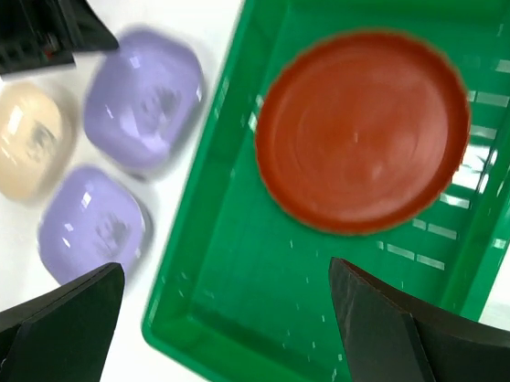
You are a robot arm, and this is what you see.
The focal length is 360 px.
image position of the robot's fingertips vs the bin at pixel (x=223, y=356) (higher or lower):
Higher.
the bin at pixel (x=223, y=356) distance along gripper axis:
0.038 m.
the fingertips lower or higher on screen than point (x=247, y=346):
Higher.
